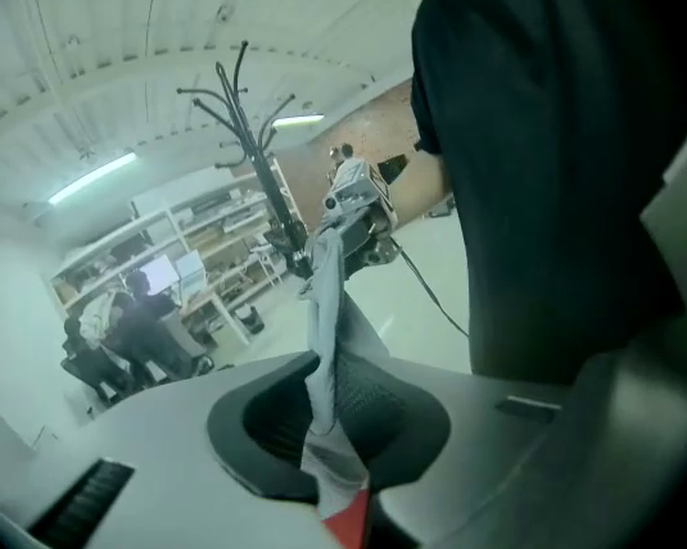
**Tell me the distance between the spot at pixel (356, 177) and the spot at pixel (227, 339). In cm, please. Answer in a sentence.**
Measured in 3D, the distance from the spot at pixel (356, 177) to the spot at pixel (227, 339) is 250 cm.

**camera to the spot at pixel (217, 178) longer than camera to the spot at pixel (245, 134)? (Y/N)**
Y.

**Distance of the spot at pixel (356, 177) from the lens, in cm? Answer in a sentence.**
The z-distance from the camera to the spot at pixel (356, 177) is 26 cm.

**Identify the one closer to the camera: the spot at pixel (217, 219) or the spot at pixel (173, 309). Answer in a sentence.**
Comparing the spot at pixel (217, 219) with the spot at pixel (173, 309), the nearer to the camera is the spot at pixel (173, 309).

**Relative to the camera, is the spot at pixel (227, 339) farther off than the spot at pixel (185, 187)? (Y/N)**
N.

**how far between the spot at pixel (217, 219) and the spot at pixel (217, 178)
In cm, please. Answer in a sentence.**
The distance from the spot at pixel (217, 219) to the spot at pixel (217, 178) is 136 cm.

